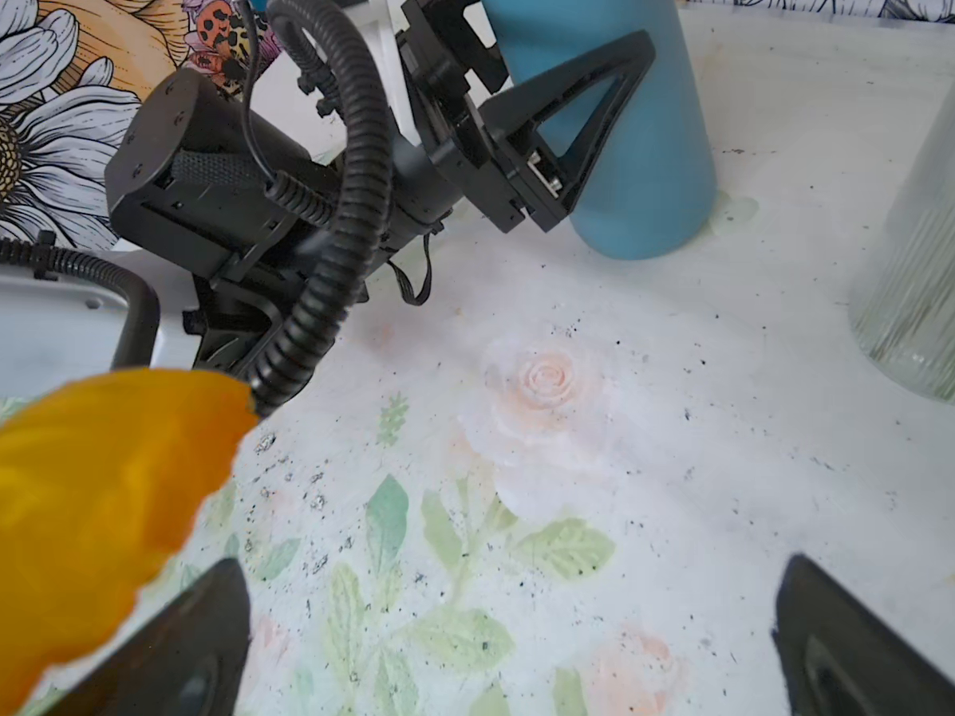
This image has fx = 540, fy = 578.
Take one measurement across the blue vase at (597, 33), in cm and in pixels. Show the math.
Physical size: about 8.1 cm
Edges: (506, 60), (675, 11)
Apparent size = sqrt((675 - 506)^2 + (60 - 11)^2) = 176 px
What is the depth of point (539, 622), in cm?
28.0
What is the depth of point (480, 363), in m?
0.36
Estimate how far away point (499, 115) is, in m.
0.22
